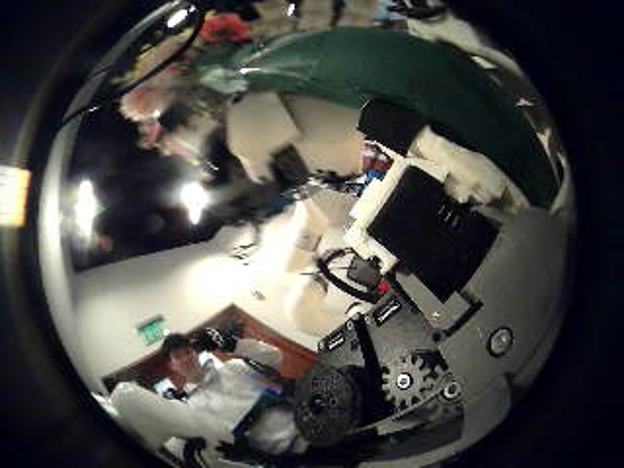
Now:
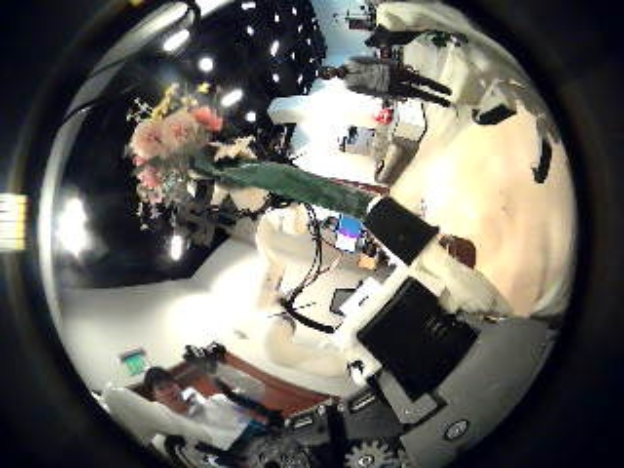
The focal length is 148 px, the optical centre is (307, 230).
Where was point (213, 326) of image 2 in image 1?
[232, 287]
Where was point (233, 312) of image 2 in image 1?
[251, 273]
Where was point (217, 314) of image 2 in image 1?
[236, 275]
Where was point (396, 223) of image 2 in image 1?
on the gripper
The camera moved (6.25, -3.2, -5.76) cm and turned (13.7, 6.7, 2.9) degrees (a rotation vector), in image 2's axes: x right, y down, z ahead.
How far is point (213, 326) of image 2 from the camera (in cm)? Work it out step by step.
Match in image 1: (232, 287)
Lens distortion: too large to triangulate
Depth ≈ 147.7 cm
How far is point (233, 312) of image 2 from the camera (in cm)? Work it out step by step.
Match in image 1: (251, 273)
Lens distortion: too large to triangulate
Depth ≈ 182.7 cm
